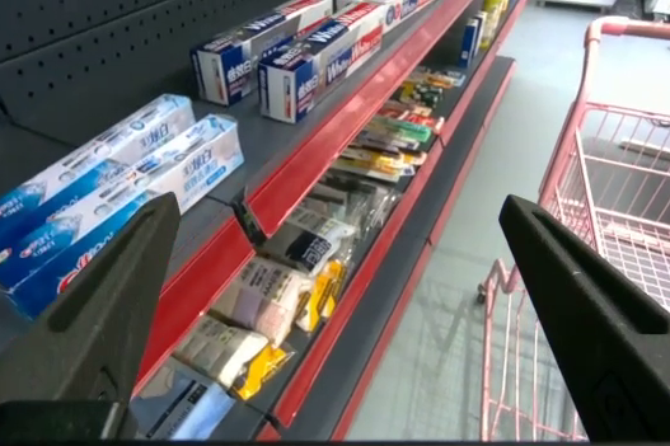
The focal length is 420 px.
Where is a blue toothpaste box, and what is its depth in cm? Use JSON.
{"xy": [33, 270], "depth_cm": 24.4}
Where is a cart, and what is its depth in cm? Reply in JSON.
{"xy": [629, 184], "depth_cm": 183.7}
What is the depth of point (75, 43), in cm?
50.0
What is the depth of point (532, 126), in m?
2.177
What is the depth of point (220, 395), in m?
0.617
